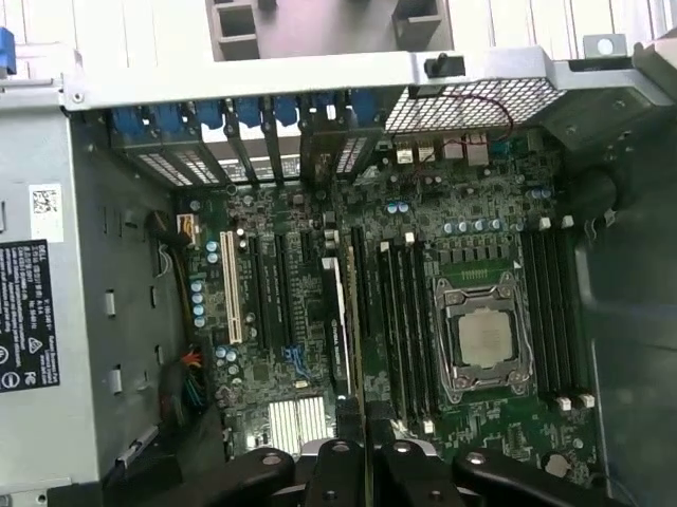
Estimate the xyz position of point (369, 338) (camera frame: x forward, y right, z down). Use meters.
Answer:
(0.339, 0.025, 0.065)

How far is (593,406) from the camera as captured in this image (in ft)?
1.147

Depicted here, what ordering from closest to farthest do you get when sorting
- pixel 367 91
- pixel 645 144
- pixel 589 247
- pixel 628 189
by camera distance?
pixel 367 91 < pixel 645 144 < pixel 628 189 < pixel 589 247

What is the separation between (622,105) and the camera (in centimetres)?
24.3

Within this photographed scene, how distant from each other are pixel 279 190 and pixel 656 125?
258mm

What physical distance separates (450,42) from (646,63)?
0.192 meters

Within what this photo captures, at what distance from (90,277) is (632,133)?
32.8 centimetres

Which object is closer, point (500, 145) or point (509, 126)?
point (509, 126)

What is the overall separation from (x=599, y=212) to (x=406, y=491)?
31.5 centimetres

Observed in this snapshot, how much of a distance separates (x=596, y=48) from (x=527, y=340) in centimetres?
22.1

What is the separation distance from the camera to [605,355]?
0.335 metres

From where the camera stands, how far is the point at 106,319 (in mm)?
203

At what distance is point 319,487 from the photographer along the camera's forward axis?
0.307ft

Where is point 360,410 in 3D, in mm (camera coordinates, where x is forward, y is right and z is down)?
(149, 8, 54)

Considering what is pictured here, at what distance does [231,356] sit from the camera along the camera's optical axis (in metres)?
0.322

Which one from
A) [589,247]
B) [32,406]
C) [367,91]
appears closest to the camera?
[32,406]

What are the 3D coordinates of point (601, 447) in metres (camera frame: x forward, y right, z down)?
(0.349, 0.222, 0.160)

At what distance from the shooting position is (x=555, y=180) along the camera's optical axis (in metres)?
0.359

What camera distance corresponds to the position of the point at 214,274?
32.5 cm

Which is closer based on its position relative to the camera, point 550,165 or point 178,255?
point 178,255

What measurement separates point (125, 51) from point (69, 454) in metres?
0.319

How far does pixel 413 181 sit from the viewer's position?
347 mm

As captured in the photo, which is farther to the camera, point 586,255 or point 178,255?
point 586,255
